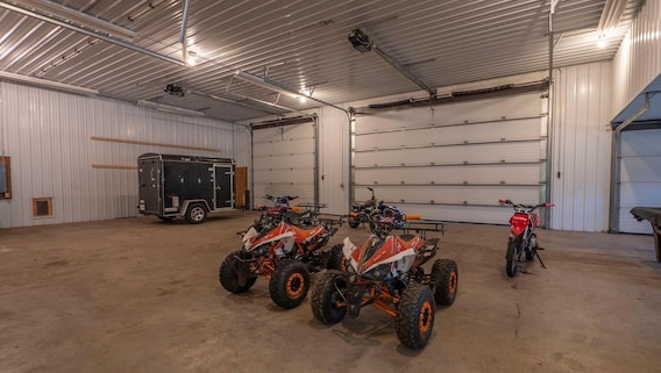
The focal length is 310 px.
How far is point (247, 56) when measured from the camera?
299 inches

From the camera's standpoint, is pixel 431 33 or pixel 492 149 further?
pixel 492 149

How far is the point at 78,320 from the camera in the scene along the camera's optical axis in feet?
10.0

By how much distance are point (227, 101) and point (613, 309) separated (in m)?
11.4

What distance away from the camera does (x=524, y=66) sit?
7820mm

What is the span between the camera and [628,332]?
2471mm

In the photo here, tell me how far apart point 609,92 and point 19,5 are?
1189 cm

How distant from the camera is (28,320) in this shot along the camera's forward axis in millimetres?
3069

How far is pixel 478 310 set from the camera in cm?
302

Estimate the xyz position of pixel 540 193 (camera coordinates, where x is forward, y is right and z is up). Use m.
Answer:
(8.04, 5.63, -0.19)

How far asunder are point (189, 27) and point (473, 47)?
5857 mm

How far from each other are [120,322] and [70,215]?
9.56m

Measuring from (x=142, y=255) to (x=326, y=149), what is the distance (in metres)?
7.61

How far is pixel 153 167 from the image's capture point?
372 inches

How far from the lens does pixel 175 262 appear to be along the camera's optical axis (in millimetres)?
5160

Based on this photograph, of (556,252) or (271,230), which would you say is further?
(556,252)

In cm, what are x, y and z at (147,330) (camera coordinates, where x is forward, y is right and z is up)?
(280, -160, -127)

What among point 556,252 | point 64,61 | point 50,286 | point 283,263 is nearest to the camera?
point 283,263

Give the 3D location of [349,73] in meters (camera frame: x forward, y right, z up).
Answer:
(8.63, 0.55, 3.09)

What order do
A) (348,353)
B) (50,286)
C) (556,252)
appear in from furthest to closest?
(556,252) → (50,286) → (348,353)

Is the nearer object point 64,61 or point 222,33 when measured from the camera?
point 222,33

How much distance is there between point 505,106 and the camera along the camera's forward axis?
8.52m

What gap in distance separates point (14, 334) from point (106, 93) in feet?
33.1
